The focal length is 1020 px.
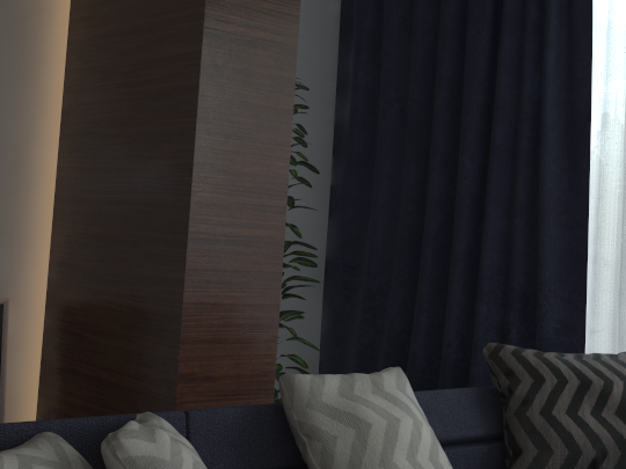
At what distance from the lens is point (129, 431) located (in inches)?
84.0

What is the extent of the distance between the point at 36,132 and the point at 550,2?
92.5 inches

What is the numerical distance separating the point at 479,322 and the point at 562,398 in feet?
4.56

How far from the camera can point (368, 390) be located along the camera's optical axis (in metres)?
2.78

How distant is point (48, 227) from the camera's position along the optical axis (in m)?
4.58

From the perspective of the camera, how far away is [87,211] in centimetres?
424

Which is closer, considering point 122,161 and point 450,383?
point 122,161

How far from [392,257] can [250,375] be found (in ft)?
4.88

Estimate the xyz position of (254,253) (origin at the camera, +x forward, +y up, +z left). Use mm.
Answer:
(3889, -69, 222)

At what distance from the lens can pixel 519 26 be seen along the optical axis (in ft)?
15.3

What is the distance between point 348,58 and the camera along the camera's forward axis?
18.0ft

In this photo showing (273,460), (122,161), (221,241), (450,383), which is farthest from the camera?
(450,383)

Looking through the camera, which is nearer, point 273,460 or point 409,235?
point 273,460

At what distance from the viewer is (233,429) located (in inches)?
104

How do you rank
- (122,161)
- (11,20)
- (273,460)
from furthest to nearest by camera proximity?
1. (11,20)
2. (122,161)
3. (273,460)

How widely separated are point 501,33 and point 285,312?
1.61 meters

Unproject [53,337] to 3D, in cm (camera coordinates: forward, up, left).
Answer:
(439, -44, 111)

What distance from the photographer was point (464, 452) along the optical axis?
320 cm

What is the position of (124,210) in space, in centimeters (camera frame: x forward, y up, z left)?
(402, 10, 74)

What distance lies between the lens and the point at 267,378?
3.96m

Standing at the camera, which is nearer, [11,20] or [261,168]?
[261,168]

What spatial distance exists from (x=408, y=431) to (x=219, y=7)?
178 centimetres

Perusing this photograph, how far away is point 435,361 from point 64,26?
2.35 m
